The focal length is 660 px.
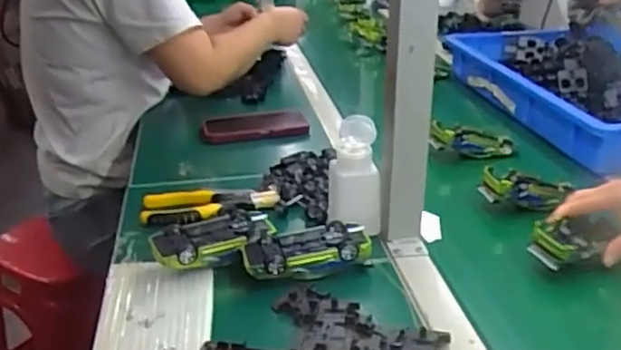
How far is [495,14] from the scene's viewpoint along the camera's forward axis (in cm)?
155.6

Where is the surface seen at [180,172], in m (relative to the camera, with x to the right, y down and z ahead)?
(-0.184, -0.003, 0.940)

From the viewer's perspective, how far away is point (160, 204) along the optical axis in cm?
81.8

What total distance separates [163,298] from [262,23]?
76.3 centimetres

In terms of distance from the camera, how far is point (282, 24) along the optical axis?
1.305 meters

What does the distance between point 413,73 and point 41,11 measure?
0.719 meters

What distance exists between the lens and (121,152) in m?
1.165

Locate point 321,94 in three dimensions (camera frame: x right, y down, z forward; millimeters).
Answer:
(22, -158, 1308)

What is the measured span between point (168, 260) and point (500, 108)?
2.350 feet

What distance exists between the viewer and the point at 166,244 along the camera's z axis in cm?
69.3

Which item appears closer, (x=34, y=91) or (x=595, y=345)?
(x=595, y=345)

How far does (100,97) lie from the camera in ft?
3.749

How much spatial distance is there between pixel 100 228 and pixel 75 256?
0.099 meters

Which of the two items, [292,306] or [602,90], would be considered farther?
[602,90]

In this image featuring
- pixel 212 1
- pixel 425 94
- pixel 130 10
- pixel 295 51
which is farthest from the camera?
pixel 212 1

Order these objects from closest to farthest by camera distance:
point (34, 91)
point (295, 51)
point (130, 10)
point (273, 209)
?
point (273, 209) < point (130, 10) < point (34, 91) < point (295, 51)

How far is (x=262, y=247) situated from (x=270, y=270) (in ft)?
0.139

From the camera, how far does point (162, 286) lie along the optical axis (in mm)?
687

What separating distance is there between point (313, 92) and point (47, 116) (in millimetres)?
501

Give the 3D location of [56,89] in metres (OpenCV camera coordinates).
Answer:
(-0.437, -0.147, 1.141)

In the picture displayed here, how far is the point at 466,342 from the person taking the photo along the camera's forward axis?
588mm

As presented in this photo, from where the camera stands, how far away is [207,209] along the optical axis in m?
0.794
